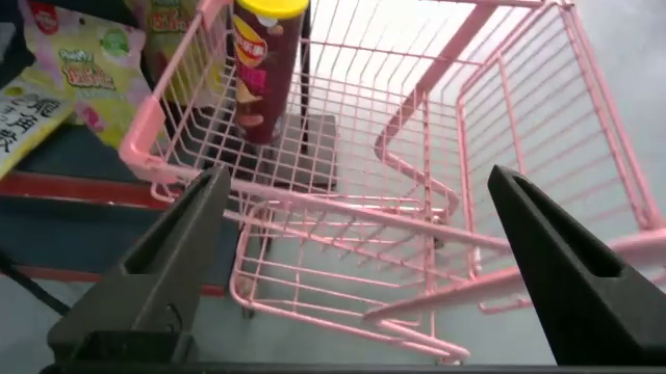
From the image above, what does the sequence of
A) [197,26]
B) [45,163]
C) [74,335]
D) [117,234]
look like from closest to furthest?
[74,335]
[197,26]
[45,163]
[117,234]

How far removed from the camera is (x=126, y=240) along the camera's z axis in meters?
0.873

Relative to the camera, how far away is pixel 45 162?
0.530 m

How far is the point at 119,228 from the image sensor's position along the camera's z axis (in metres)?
0.886

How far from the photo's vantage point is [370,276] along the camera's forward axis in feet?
3.283

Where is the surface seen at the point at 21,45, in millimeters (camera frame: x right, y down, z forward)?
(-586, -272, 649)

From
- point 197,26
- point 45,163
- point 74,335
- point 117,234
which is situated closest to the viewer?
point 74,335

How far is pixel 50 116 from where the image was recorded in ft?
1.779

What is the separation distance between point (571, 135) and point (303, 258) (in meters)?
1.194

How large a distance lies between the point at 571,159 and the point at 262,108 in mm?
1374

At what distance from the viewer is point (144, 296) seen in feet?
0.223

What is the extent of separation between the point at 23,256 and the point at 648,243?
114.6 cm

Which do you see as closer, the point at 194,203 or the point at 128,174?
the point at 194,203

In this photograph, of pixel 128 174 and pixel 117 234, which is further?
pixel 117 234

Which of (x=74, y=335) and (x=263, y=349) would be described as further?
(x=263, y=349)

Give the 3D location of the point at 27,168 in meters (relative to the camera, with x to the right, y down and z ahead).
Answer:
(-0.462, -0.030, 0.521)

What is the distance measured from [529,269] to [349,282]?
3.029ft

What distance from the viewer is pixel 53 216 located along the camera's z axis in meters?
0.889

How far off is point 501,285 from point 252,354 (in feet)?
2.539

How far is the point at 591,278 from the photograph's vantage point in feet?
0.237

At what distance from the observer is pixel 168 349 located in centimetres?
6.0

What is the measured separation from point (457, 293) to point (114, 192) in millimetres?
511

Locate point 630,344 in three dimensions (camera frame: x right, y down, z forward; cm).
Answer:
(5.3, 2.8, 6.1)
